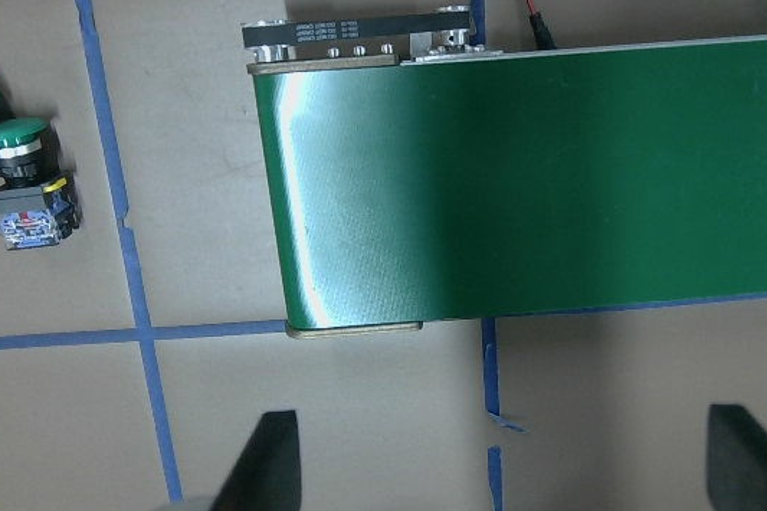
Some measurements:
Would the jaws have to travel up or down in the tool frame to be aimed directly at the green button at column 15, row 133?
up
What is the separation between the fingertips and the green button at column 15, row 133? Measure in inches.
14.4 inches
